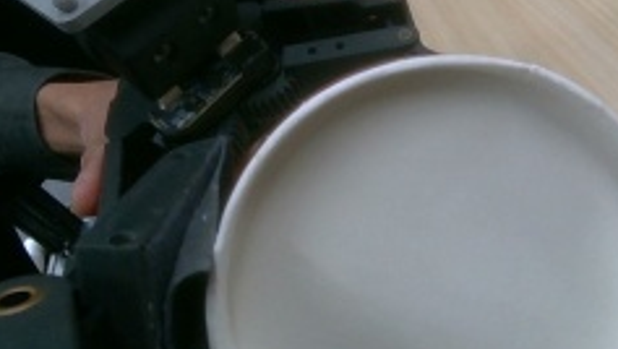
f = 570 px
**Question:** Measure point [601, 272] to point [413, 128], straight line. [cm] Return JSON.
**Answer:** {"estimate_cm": 3.3}

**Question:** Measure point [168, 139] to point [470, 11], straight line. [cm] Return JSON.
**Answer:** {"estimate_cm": 24.7}

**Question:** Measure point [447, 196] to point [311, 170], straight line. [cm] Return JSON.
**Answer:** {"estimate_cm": 2.0}

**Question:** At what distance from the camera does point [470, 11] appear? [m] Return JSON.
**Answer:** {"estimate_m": 0.359}

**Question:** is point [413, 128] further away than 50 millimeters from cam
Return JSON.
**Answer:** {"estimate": true}

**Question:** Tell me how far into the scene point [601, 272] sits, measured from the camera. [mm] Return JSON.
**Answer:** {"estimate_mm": 75}

